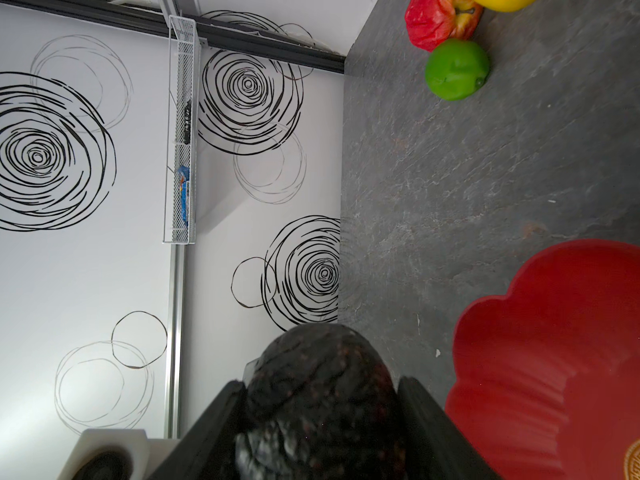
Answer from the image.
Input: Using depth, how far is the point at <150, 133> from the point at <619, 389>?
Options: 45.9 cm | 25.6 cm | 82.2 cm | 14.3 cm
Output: 82.2 cm
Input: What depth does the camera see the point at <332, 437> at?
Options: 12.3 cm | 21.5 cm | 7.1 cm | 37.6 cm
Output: 7.1 cm
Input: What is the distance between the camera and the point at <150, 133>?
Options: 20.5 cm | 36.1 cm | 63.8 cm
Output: 63.8 cm
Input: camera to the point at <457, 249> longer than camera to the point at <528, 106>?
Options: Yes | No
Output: Yes
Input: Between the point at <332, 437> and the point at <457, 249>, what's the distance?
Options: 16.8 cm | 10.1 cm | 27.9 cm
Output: 27.9 cm
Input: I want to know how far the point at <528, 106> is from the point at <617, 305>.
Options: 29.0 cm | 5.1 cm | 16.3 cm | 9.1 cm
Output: 16.3 cm
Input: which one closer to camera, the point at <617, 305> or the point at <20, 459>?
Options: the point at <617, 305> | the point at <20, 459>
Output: the point at <617, 305>
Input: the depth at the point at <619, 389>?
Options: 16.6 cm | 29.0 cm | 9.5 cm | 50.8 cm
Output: 16.6 cm
